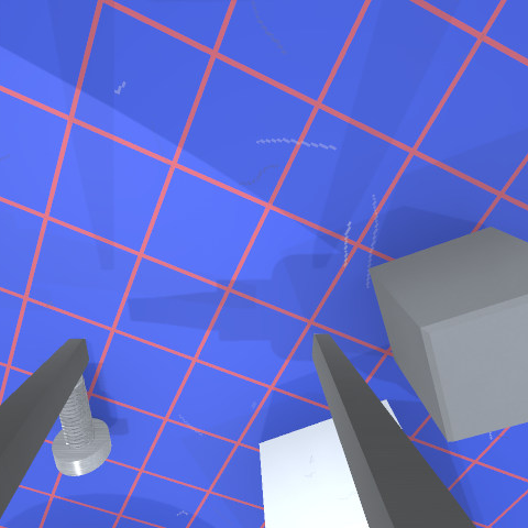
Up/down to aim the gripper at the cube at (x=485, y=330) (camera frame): Up
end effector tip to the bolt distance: 6 cm
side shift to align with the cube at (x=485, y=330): 6 cm right
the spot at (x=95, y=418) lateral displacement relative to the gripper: 4 cm left
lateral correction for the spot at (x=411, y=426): Right
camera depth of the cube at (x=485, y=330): 8 cm
